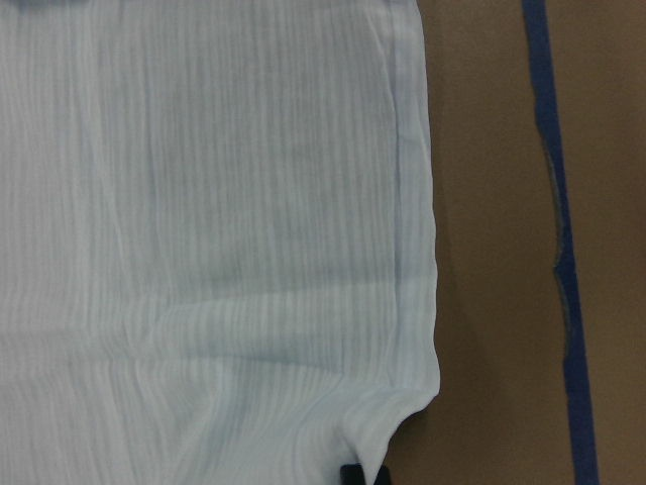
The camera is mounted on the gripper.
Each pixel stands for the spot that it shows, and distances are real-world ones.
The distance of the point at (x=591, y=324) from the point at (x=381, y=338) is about 9.0 cm.
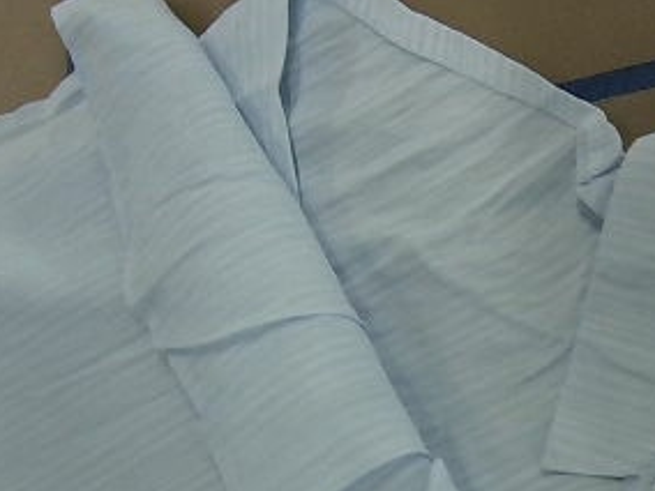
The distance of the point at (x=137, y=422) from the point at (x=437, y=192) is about 15.2 cm.
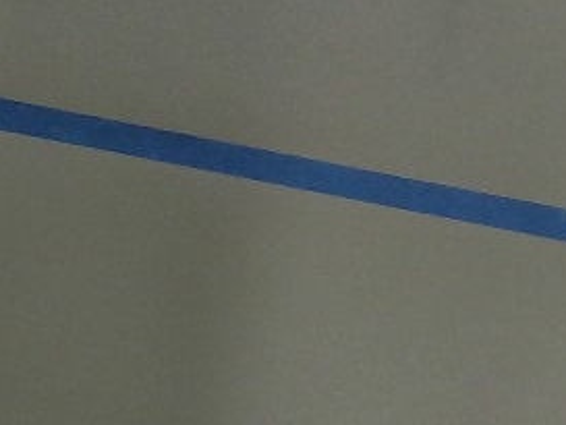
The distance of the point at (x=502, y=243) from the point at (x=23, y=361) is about 15.5 cm.
